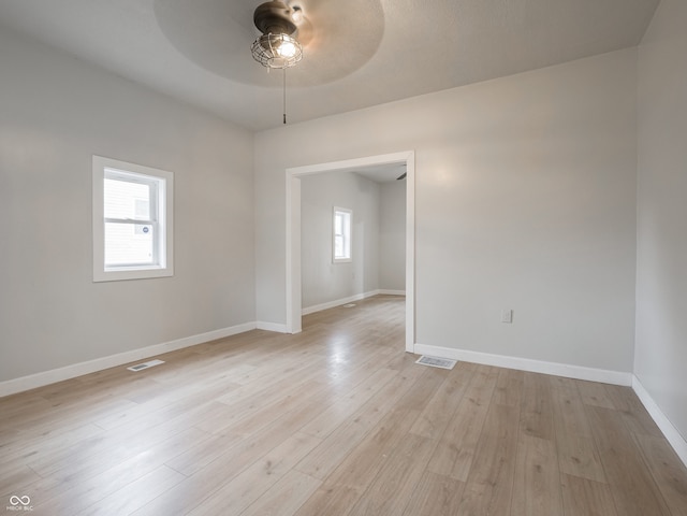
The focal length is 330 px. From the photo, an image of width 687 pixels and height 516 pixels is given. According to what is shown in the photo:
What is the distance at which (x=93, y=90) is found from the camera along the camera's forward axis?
303cm

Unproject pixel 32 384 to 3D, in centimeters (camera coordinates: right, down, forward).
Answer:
(-254, 103, 266)

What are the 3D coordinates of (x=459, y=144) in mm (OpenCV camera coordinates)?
(1198, -1165, 3350)

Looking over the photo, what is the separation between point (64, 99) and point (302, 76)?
209 cm

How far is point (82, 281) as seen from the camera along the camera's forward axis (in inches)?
117

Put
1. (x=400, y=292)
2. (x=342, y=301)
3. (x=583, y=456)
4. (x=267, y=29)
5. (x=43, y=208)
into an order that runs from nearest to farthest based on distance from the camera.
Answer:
(x=583, y=456)
(x=267, y=29)
(x=43, y=208)
(x=342, y=301)
(x=400, y=292)

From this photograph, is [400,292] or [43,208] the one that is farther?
[400,292]

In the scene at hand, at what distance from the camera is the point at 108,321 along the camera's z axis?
3.16 metres

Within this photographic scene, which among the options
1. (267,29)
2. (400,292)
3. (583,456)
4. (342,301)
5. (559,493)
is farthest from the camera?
(400,292)

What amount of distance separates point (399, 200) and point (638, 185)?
6039mm

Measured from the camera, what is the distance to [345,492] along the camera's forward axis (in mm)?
1549

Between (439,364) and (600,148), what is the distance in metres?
2.40

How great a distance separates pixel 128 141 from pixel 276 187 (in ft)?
5.84

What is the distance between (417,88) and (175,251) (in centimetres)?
320

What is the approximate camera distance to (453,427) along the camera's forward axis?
213cm

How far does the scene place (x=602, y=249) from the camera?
9.15 ft

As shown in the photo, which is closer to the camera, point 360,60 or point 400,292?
point 360,60

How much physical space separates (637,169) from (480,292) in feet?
5.28

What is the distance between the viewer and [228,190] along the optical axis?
14.3 feet

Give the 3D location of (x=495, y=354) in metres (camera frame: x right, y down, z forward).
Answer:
(1.50, 0.95, 3.22)

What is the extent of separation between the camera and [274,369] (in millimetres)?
3158

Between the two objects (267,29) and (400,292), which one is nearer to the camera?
(267,29)

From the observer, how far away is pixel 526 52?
2744 mm
